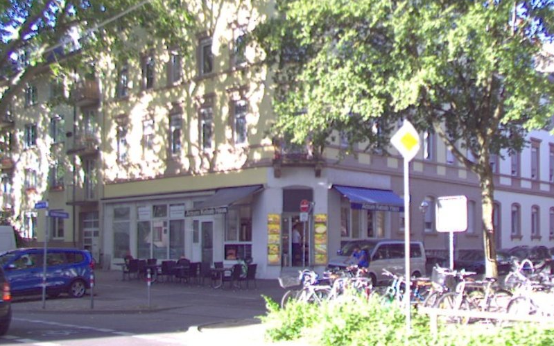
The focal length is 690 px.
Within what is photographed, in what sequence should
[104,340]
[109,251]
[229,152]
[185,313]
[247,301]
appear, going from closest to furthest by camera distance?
[104,340]
[185,313]
[247,301]
[229,152]
[109,251]

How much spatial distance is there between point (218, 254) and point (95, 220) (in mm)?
11274

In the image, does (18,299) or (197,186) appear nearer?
(18,299)

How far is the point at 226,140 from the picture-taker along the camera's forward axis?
32027mm

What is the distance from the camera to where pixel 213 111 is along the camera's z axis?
3270 cm

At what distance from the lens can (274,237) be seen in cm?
2956

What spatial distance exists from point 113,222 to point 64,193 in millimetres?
5594

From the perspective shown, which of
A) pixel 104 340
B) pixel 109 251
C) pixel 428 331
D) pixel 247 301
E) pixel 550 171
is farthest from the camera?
pixel 550 171

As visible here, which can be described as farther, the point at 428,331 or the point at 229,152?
the point at 229,152

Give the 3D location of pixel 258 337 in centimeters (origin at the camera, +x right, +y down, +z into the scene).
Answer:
(-31, 279, 1193)

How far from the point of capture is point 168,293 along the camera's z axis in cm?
2399

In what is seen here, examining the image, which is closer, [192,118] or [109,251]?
[192,118]

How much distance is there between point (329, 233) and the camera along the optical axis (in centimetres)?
2986

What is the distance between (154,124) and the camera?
35990 mm

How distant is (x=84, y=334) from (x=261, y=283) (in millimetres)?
15561

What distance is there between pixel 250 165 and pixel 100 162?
12.6 meters

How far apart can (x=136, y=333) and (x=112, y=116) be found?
2730 centimetres

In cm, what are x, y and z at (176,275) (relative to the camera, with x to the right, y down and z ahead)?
(-392, 391, 2702)

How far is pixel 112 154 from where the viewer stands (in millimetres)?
38683

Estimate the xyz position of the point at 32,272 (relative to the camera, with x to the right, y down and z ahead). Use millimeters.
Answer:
(-7590, 3020, 21791)

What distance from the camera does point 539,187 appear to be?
45301mm

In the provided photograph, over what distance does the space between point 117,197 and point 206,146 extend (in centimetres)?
693

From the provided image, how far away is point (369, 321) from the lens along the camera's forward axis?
11.2 meters
